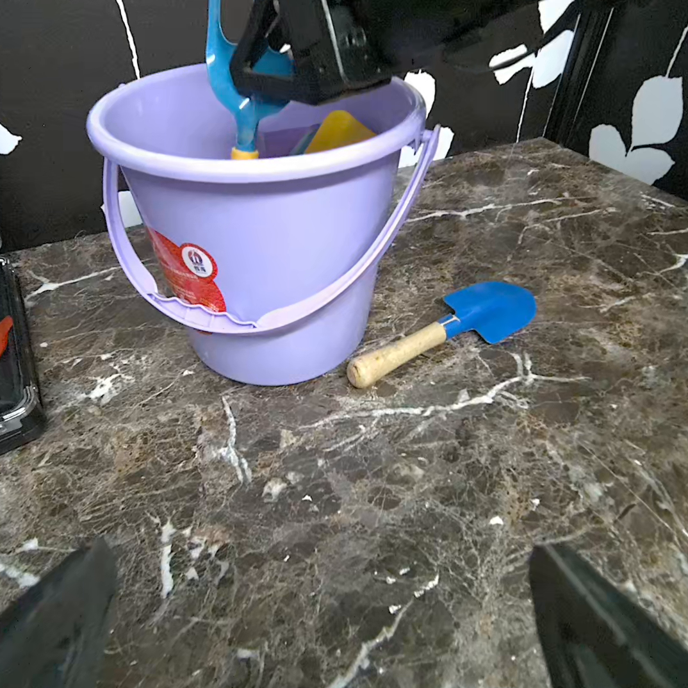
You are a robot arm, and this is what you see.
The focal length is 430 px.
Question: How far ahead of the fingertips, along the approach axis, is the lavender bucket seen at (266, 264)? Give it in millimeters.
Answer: 171

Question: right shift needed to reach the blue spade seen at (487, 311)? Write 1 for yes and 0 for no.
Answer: 1

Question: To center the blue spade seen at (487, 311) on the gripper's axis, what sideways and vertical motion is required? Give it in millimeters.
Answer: right 149 and down 80

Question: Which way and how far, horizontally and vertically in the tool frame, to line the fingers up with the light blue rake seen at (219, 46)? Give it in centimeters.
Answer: left 5.7 and up 10.7

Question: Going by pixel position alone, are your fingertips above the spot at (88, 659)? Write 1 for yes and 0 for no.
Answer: 1

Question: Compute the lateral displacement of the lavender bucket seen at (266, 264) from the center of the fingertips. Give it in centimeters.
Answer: left 3.0

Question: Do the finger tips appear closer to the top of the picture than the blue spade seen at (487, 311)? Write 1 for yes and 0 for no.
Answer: 0

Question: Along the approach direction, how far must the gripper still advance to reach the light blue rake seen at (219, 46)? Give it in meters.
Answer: 0.222

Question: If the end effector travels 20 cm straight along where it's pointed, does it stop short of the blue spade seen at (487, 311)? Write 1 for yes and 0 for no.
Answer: 1

